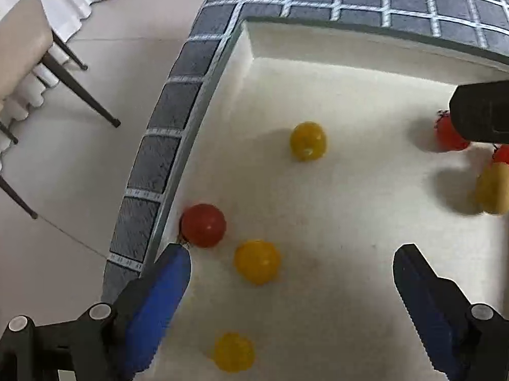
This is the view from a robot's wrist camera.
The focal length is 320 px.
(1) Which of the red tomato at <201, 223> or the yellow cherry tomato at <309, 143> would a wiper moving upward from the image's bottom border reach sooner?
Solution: the red tomato
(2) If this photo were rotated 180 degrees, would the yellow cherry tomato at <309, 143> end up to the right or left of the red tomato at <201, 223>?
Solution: left
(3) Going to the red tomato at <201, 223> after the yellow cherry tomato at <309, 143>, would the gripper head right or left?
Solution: left
